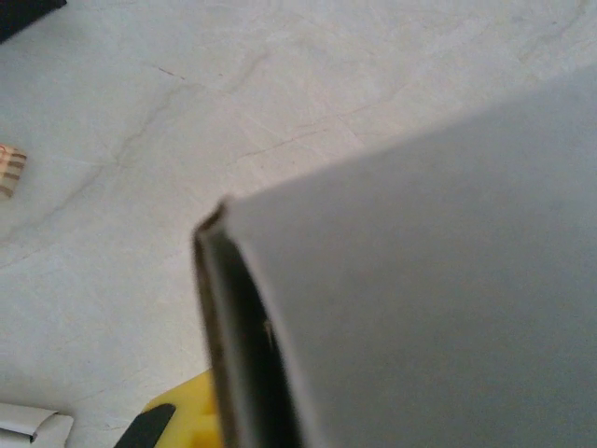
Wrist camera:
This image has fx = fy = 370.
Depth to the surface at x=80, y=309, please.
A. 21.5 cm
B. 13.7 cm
A
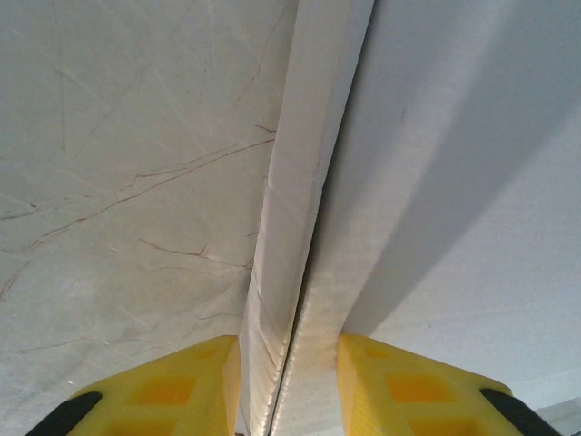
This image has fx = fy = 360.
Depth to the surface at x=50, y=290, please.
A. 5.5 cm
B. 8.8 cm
B
